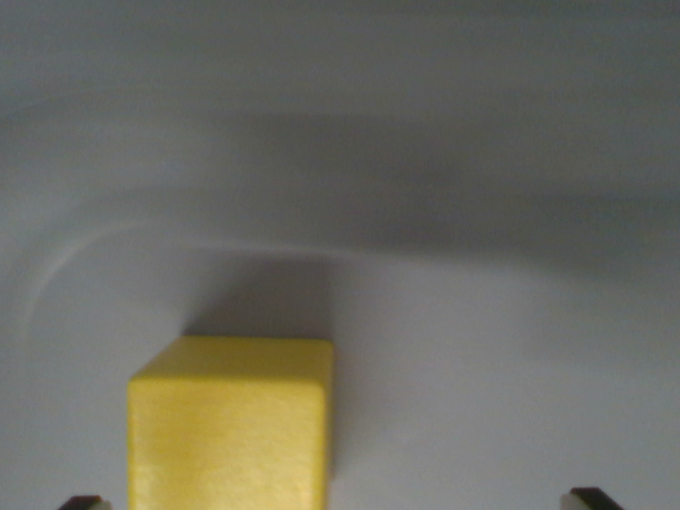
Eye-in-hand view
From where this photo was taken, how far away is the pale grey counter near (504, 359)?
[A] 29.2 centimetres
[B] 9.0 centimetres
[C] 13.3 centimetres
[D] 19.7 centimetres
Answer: [D] 19.7 centimetres
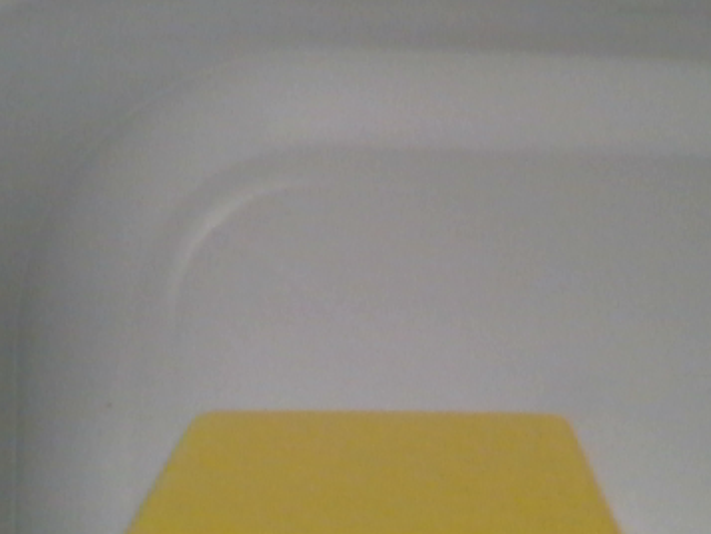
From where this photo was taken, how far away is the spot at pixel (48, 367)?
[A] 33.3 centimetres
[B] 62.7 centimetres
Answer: [A] 33.3 centimetres
